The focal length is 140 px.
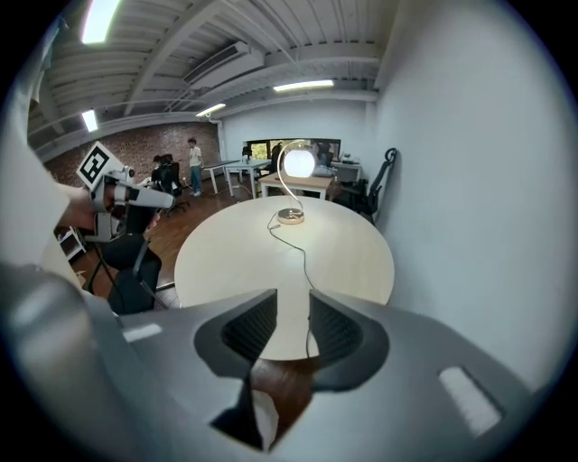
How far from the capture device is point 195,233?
626mm

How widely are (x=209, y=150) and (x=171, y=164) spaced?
292.2 cm

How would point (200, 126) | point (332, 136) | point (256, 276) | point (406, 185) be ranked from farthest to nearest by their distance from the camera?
point (200, 126), point (332, 136), point (406, 185), point (256, 276)

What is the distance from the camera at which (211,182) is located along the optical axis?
4530 millimetres

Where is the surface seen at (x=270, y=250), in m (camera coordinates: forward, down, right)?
(0.536, 0.100, -0.079)

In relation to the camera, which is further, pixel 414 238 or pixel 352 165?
pixel 352 165

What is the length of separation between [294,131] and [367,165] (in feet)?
7.760

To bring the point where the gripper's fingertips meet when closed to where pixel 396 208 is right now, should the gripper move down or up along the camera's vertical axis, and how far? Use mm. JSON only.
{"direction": "up", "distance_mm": 217}

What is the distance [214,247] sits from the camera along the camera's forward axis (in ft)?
1.777

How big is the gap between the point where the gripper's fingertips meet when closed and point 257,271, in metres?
0.368

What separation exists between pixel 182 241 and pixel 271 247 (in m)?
1.991

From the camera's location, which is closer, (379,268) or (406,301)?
(379,268)

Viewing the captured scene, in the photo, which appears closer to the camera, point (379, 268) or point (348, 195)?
point (379, 268)

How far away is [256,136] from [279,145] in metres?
2.310

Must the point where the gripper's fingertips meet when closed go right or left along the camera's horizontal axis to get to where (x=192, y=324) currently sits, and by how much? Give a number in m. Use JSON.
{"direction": "left", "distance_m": 0.042}

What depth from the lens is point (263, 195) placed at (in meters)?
1.628

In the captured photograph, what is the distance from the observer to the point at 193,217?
2.378 m

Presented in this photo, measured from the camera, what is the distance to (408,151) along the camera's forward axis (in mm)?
912

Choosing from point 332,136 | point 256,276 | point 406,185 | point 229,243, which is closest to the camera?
point 256,276

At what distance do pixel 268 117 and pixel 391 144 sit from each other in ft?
12.937

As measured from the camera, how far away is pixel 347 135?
3145mm

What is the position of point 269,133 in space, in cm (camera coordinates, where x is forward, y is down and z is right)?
(400.2, -309.0, -68.5)

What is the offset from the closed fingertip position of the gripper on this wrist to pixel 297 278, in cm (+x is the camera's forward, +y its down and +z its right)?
(31.3, 11.7, 3.1)

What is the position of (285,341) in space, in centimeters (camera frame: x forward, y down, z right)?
(26.0, 27.1, -1.0)

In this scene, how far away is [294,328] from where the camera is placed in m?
0.288

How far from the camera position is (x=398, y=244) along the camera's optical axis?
96.7 cm

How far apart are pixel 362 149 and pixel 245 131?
13.178 feet
